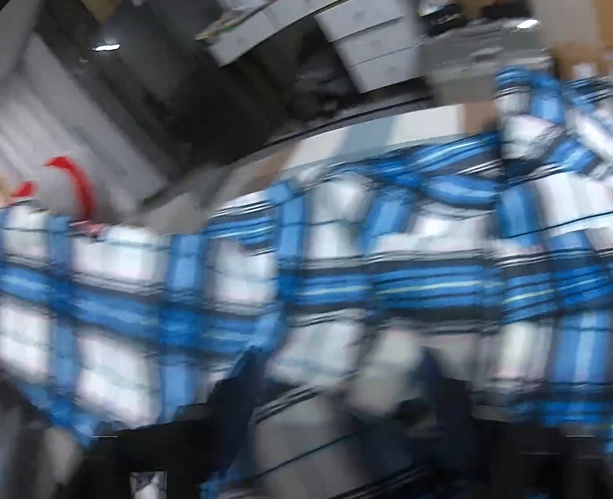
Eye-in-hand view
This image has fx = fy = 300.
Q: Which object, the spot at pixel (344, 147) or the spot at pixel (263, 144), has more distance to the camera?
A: the spot at pixel (263, 144)
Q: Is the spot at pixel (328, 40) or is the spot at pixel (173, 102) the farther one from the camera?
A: The spot at pixel (173, 102) is the more distant one.
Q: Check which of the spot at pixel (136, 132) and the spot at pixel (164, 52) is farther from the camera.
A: The spot at pixel (136, 132) is more distant.
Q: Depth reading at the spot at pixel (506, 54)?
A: Estimated at 0.71 m.
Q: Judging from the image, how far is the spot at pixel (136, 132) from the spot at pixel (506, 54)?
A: Roughly 2.46 m.
